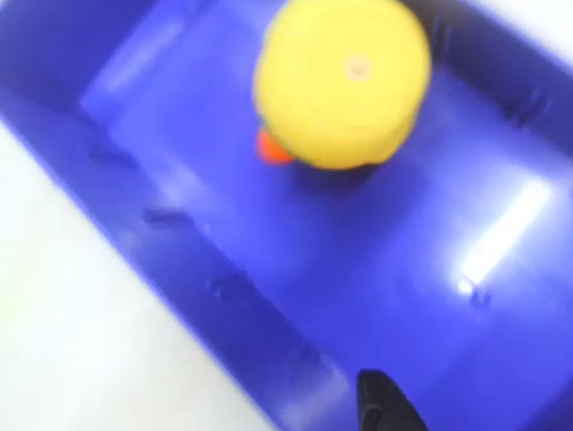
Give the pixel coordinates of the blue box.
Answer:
(154, 218)

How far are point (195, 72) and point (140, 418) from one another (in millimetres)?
171

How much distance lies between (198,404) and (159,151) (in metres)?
0.12

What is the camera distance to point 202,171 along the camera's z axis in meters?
0.22

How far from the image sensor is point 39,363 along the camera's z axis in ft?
0.71

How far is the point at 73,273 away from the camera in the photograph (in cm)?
22.5

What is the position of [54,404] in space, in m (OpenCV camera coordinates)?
(-0.113, 0.092, 0.209)

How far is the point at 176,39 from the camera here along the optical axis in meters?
0.24

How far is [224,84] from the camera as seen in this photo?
0.23 meters

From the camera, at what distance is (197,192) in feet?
0.71

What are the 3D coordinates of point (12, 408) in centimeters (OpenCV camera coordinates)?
(-13.7, 9.6, 21.3)

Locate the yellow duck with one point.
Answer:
(341, 75)

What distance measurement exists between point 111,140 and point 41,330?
4.04 inches

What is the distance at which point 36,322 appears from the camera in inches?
8.75

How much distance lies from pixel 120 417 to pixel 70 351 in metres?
0.04

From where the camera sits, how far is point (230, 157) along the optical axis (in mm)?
217
